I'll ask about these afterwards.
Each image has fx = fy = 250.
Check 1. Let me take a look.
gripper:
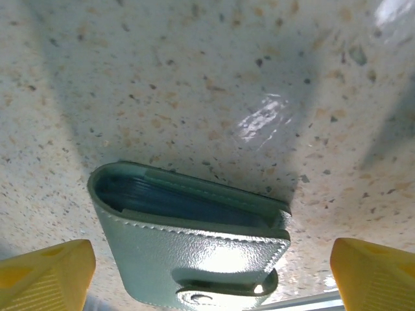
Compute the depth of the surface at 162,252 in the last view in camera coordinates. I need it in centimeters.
9.7 cm
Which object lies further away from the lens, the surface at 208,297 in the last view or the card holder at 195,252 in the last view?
the surface at 208,297 in the last view
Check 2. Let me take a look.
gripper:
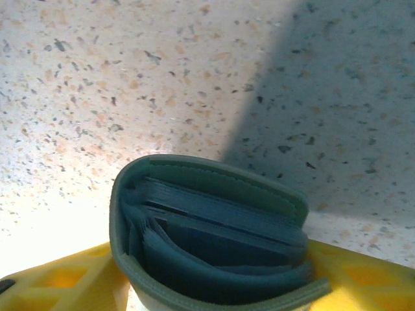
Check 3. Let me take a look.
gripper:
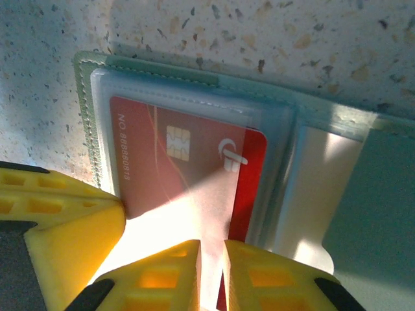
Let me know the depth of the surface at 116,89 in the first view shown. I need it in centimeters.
7.7 cm
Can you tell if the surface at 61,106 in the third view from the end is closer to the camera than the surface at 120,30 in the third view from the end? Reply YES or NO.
NO
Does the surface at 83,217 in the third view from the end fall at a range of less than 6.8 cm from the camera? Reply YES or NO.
NO
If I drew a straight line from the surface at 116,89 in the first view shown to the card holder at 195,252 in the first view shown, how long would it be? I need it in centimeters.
6.3 cm
